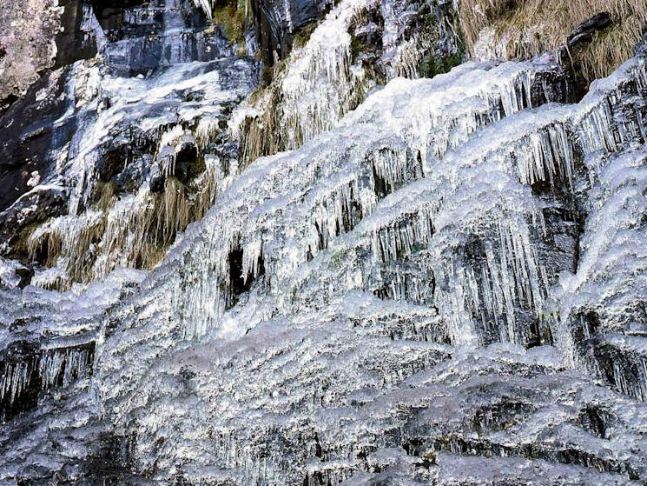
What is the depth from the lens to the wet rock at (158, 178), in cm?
669.5
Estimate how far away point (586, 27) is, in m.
4.965
